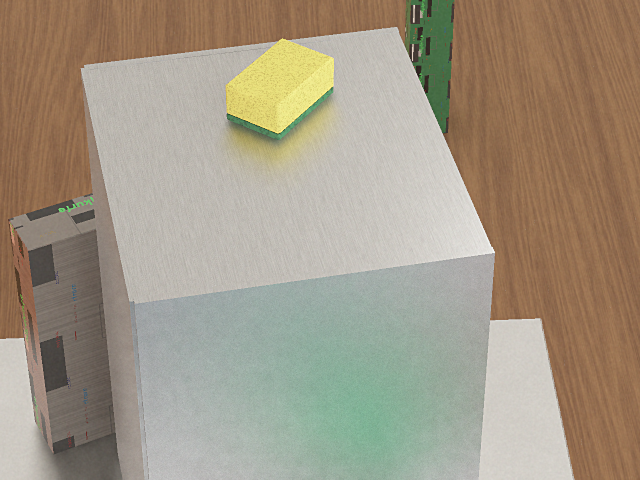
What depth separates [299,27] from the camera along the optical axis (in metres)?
4.20

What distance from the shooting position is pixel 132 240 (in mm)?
1581

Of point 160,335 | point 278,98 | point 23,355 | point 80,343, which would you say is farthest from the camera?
point 23,355

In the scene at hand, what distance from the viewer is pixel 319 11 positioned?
424.8cm

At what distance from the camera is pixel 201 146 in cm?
167.6

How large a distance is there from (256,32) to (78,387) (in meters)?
2.23

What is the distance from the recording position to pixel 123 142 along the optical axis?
1680 millimetres

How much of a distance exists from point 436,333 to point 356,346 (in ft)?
0.22

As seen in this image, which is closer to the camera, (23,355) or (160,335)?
(160,335)

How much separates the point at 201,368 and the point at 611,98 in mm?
2547

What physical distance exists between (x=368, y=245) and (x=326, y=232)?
0.122 feet

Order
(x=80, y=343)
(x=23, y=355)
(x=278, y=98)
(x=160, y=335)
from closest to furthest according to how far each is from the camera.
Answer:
(x=160, y=335) < (x=278, y=98) < (x=80, y=343) < (x=23, y=355)

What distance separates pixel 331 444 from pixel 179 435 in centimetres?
13.3

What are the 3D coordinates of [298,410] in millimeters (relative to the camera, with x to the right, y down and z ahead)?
(-18, 140, 1634)

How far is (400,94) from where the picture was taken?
5.685 feet

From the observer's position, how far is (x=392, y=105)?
5.644 feet

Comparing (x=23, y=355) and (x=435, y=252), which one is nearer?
(x=435, y=252)

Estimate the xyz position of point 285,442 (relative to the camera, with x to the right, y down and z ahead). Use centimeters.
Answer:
(-2.9, 16.9, 165.5)

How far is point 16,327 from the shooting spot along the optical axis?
137.16 inches

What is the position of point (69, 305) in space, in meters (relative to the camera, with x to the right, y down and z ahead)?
(-0.248, 0.065, 1.963)

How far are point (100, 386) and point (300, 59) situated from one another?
0.51 m

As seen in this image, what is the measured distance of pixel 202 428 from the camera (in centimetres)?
162.4
